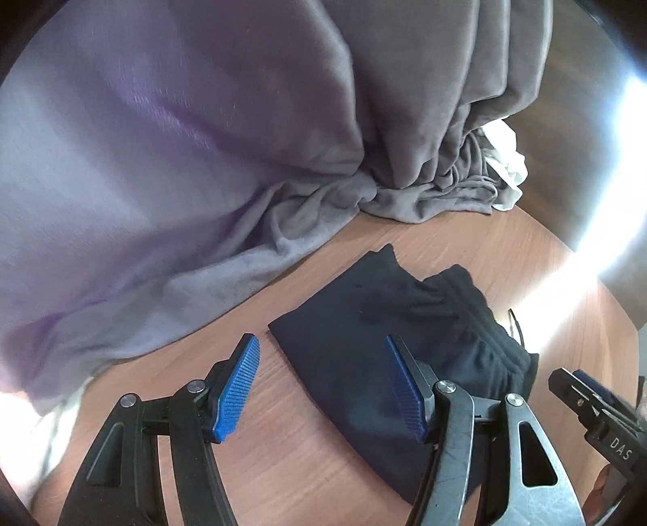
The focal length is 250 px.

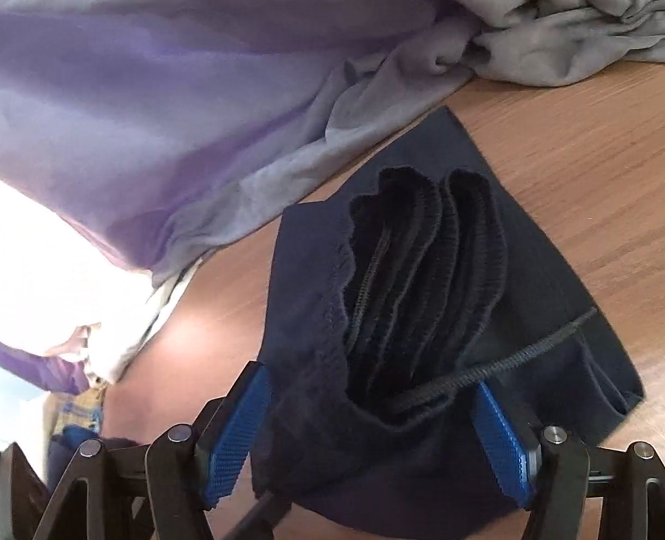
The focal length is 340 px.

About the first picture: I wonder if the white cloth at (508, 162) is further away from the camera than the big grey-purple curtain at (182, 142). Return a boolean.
true
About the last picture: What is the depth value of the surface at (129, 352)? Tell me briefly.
50.7 centimeters.
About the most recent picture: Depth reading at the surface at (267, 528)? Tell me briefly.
Estimated at 12.3 centimeters.
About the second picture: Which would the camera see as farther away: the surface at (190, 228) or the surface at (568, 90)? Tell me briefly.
The surface at (190, 228) is deeper.
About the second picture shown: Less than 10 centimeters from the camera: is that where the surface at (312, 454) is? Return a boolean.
false
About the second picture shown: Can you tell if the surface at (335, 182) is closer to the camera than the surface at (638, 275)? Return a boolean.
false
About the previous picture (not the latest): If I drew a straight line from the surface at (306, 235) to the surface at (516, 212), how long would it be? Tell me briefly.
roughly 40.9 centimeters
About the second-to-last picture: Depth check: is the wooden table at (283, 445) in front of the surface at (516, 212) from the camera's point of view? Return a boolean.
true
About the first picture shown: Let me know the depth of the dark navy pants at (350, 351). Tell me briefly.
Its depth is about 20.1 centimeters.
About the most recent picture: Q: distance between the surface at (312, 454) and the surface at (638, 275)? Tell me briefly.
It comes to 16.7 centimeters.
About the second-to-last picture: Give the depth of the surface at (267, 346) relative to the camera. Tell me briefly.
Its depth is about 20.8 centimeters.
